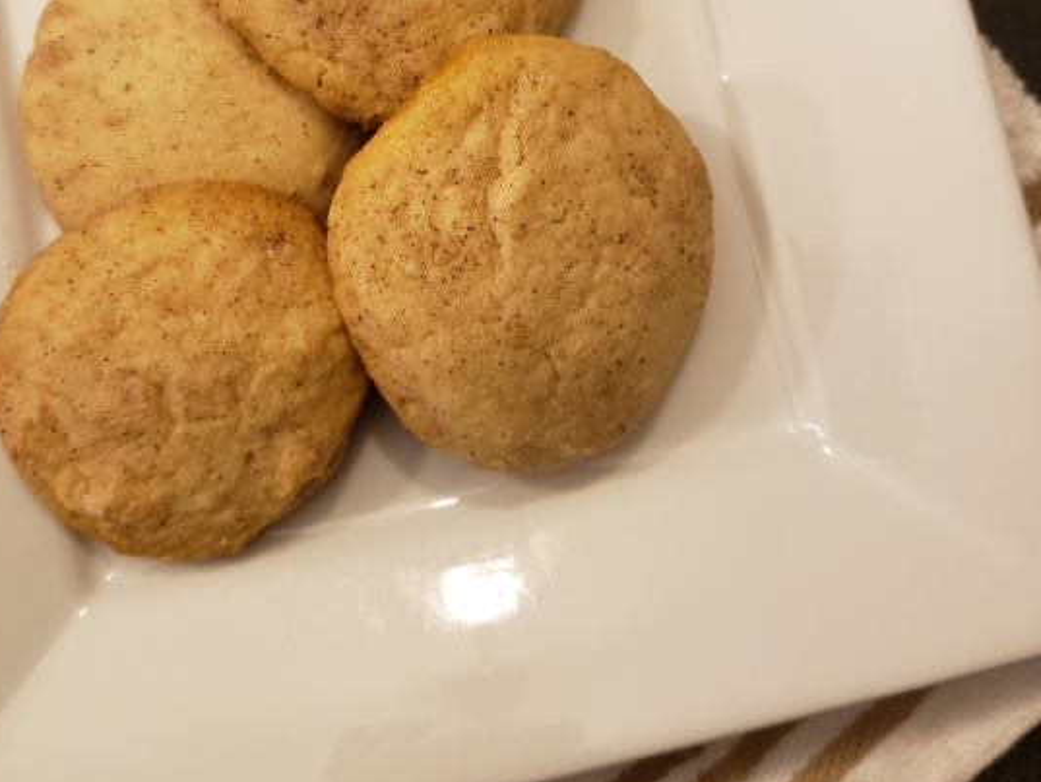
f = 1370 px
> I want to know how far the stack of cookie located at (260, 130) is from the camera.
A. 0.24 m B. 0.11 m C. 0.16 m
A.
> Find the depth of the surface at (504, 2).
A. 0.11 m B. 0.08 m C. 0.24 m D. 0.16 m
C.
> depth of the golden brown cookie located at (522, 251)
A. 0.14 m B. 0.22 m
B.
> Quick one: depth of the surface at (857, 383)?
A. 0.51 m B. 0.24 m
B.
> Tell me the distance between the camera and the surface at (696, 204).
A. 0.24 m B. 0.14 m
A.
> Report the point-to-point distance between the stack of cookie located at (260, 130) and the golden brown cookie located at (522, 251).
A. 0.09 m B. 0.15 m C. 0.25 m D. 0.05 m
D.
> Please report the distance between the lens and the surface at (574, 478).
A. 0.46 m B. 0.25 m C. 0.88 m D. 0.13 m
B.
> How far is the surface at (504, 2) to the surface at (857, 383)?
A. 0.06 m B. 0.13 m C. 0.09 m D. 0.04 m
C.
